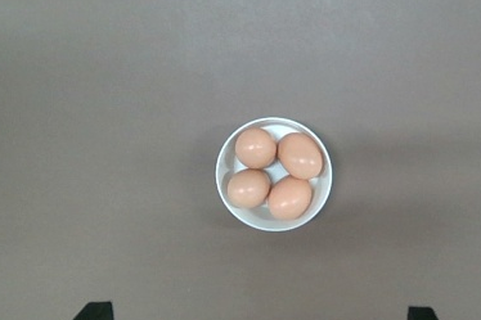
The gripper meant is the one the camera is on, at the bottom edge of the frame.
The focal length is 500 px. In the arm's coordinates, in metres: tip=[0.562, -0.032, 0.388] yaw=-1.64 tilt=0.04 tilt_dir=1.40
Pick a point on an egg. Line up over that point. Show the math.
Egg: pixel (299, 152)
Where the gripper would land: (296, 155)
Error right in the picture ≈ 0.003 m
Error up in the picture ≈ 0.003 m
Picture right, in the arm's axes = (cos(yaw), sin(yaw)) = (cos(-1.64), sin(-1.64)) = (-0.069, -0.998)
Picture up, in the arm's axes = (-sin(yaw), cos(yaw)) = (0.998, -0.069)
Move = error right × picture right + error up × picture up = 0.003 × (-0.069, -0.998) + 0.003 × (0.998, -0.069) = (0.003, -0.003) m
Target = tip + move = (0.562, -0.032) + (0.003, -0.003) = (0.565, -0.035) m
Length of the move = √(0.003² + (-0.003)²) = 0.004 m
Lined up already (within 0.02 m)? 0.004 < 0.02, so yes
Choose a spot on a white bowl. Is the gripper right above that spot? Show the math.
White bowl: pixel (278, 126)
Where the gripper would land: (296, 155)
Error right in the picture ≈ -0.020 m
Error up in the picture ≈ 0.027 m
Picture right, in the arm's axes = (cos(yaw), sin(yaw)) = (cos(-1.64), sin(-1.64)) = (-0.069, -0.998)
Picture up, in the arm's axes = (-sin(yaw), cos(yaw)) = (0.998, -0.069)
Move = error right × picture right + error up × picture up = -0.020 × (-0.069, -0.998) + 0.027 × (0.998, -0.069) = (0.028, 0.018) m
Target = tip + move = (0.562, -0.032) + (0.028, 0.018) = (0.590, -0.014) m
Length of the move = √(0.028² + 0.018²) = 0.033 m
Lined up (within 0.02 m)? 0.033 ≥ 0.02, so no
